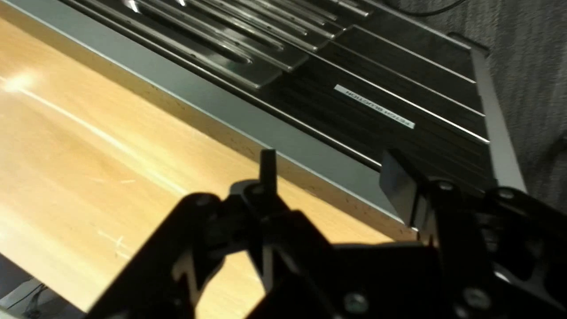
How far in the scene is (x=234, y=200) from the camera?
0.120 metres

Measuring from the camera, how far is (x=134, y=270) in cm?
8.4

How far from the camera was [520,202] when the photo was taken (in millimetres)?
114

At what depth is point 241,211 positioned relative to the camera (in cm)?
11.5

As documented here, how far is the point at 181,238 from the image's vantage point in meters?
0.096

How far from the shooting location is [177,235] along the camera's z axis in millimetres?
97

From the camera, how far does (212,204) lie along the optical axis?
11.3 cm
